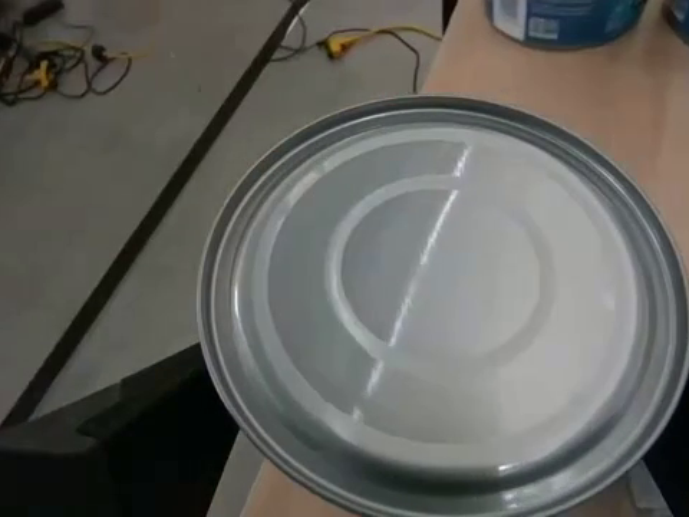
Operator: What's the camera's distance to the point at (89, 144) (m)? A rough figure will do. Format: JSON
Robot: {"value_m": 1.9}
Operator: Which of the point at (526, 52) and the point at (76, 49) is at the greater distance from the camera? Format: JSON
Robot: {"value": "point at (76, 49)"}
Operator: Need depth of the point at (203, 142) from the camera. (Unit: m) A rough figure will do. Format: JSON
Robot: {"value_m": 1.7}
